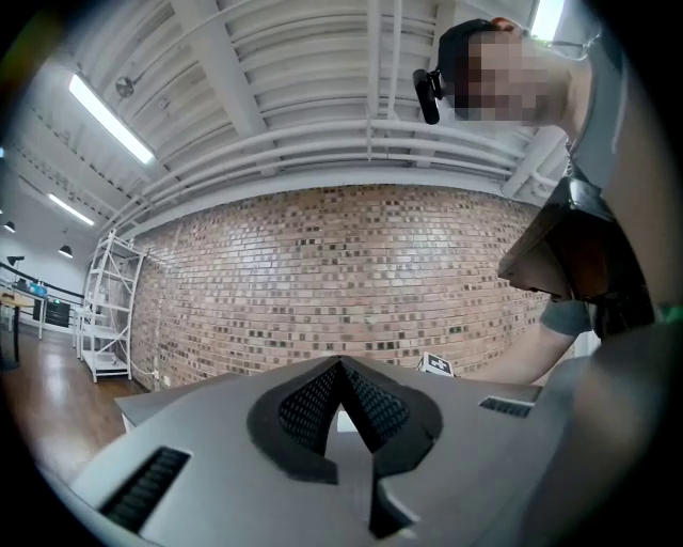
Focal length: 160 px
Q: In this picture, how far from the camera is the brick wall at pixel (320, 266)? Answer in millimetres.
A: 1205 mm
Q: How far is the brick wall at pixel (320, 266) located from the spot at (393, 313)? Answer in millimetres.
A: 626 mm
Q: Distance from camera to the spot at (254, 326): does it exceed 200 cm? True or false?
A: False
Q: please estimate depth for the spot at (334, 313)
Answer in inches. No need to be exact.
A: 43 in
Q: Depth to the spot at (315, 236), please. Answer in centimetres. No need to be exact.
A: 129 cm
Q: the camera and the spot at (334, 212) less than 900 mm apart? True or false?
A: False
